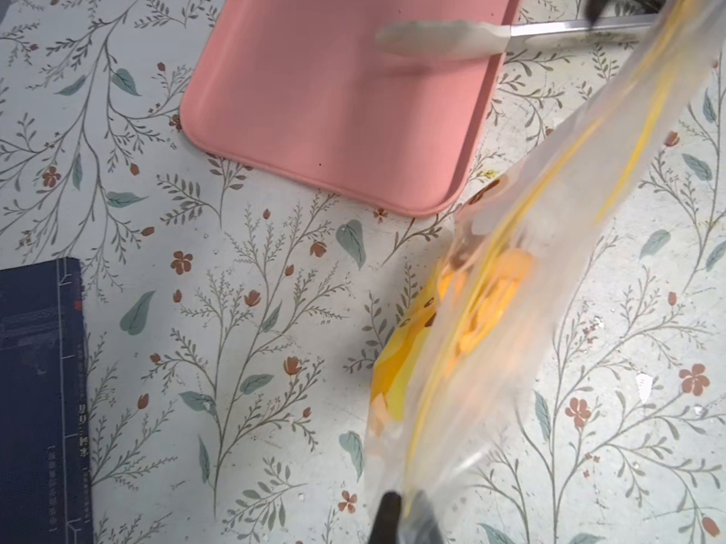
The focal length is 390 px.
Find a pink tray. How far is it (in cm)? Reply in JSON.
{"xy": [357, 121], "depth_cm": 28.8}
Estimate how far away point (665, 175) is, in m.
0.27
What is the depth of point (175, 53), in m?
0.32
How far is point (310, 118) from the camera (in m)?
0.29
